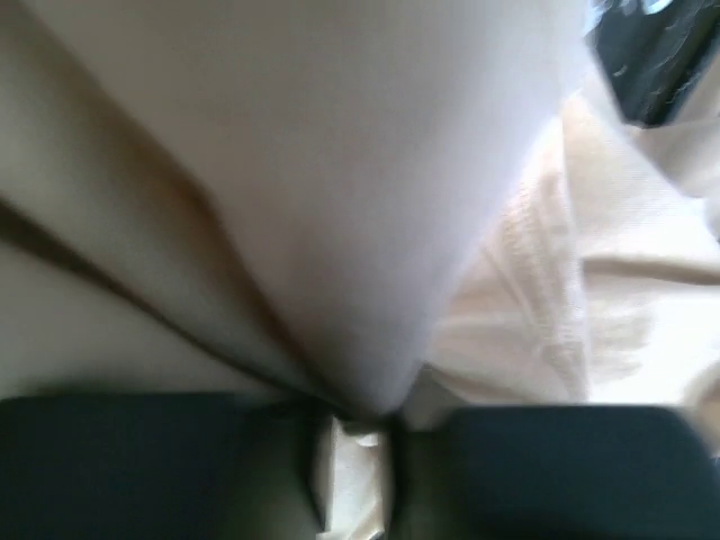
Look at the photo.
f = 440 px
Which sits closer to the camera, pixel (468,518) or pixel (677,66), in this frame?
pixel (468,518)
Which sits closer to the camera, pixel (641,89) or pixel (86,496), in this frame?
pixel (86,496)
Which sits closer to the camera, pixel (579,502) or pixel (611,53), in this frame?
pixel (579,502)
camera to pixel (632,106) distance pls
21.5 centimeters
What's the distance between pixel (468,518) and pixel (677,66)?
26.7 centimeters
